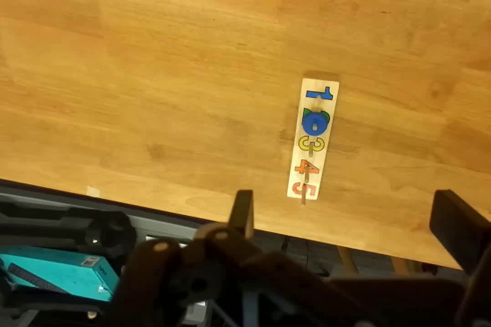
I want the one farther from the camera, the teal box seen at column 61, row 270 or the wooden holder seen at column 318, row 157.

the teal box

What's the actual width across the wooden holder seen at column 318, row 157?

0.054m

